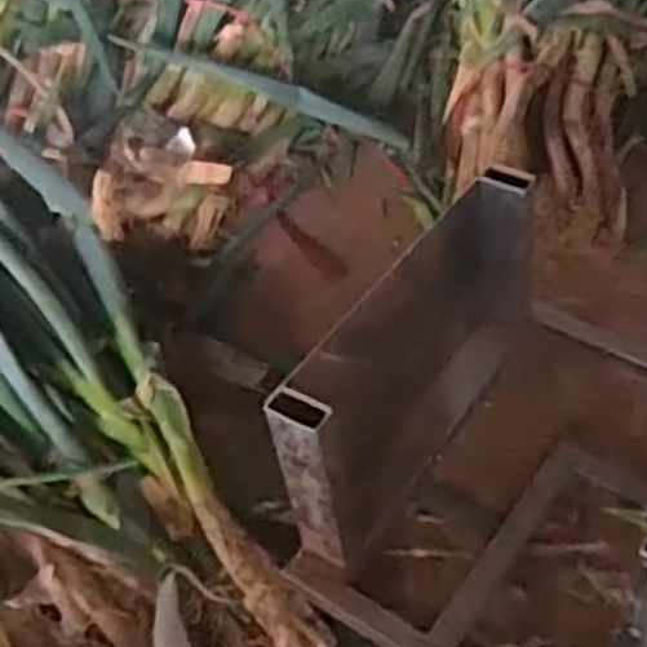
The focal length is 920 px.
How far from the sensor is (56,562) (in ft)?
2.808

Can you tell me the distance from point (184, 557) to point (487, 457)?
12.99 inches

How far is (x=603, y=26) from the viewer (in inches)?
50.91

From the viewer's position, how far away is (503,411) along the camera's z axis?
1012 mm

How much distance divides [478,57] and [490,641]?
0.795 m

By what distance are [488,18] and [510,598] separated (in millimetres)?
816

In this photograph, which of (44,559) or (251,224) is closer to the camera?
(44,559)

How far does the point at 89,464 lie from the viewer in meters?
0.918

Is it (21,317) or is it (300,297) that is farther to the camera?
(300,297)

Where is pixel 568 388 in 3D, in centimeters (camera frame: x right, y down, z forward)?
(27.5, 7.2, 101.6)

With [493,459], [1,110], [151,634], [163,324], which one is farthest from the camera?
[1,110]

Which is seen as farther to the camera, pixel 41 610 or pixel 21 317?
pixel 21 317

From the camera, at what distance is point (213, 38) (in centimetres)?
133.1

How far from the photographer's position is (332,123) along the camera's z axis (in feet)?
4.334

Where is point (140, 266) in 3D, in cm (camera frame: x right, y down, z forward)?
(-22.7, -7.0, 116.7)

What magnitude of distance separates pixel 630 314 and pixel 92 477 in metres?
0.629

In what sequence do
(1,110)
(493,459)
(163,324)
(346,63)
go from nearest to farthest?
(493,459) < (163,324) < (1,110) < (346,63)

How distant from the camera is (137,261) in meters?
1.165

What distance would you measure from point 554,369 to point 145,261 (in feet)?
1.702

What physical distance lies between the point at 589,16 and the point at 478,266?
2.069 ft

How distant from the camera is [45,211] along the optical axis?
113.9cm

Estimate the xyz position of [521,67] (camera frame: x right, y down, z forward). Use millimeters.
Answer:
(268, -346, 1236)

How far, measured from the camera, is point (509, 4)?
128.4 cm
